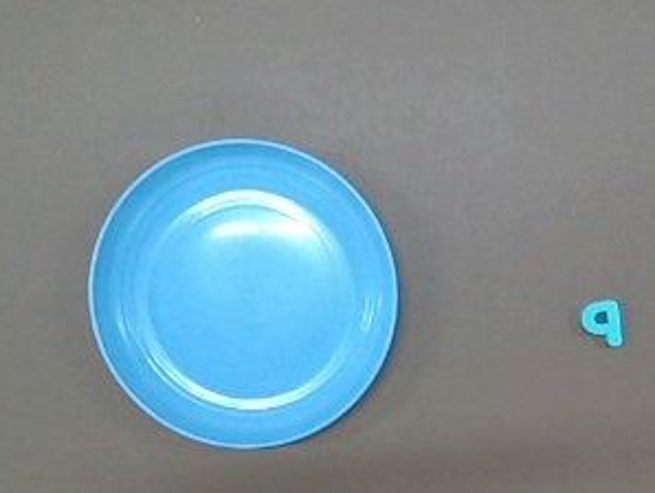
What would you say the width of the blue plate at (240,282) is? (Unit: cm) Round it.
20 cm.

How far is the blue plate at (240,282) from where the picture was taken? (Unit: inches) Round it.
22 in.

